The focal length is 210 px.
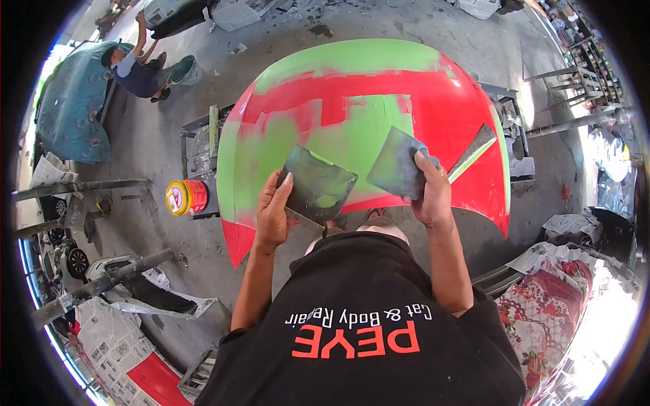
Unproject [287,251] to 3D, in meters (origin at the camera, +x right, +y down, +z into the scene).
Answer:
(-0.327, 0.327, 1.514)

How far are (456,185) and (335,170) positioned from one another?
111.3cm

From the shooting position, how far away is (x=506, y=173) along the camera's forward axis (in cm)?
67.6

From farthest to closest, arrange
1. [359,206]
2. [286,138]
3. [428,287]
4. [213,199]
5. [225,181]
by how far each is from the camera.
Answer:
[213,199] → [225,181] → [286,138] → [359,206] → [428,287]

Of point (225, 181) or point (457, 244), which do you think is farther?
point (225, 181)

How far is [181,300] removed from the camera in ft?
4.48

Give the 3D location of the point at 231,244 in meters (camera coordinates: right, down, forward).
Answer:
(-0.434, 0.162, 0.824)

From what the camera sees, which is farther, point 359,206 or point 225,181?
point 225,181

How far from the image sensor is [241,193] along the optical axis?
2.448 ft

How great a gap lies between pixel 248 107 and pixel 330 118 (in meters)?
0.31

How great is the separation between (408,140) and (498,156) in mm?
690

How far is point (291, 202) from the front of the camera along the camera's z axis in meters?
0.35

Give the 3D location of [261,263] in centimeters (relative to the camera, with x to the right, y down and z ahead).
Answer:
(-12.4, 9.9, 34.7)

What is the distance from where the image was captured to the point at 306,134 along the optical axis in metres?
0.66

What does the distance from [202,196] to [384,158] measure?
0.79 metres

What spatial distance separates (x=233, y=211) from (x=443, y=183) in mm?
745

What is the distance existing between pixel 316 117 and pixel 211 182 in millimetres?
572

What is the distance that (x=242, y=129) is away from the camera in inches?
26.95

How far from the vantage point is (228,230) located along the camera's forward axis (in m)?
0.81

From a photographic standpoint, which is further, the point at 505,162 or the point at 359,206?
the point at 505,162

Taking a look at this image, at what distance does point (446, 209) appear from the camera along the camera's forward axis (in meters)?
0.31

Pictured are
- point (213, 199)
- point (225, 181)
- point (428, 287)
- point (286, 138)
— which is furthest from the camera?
point (213, 199)

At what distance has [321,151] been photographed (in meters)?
0.66
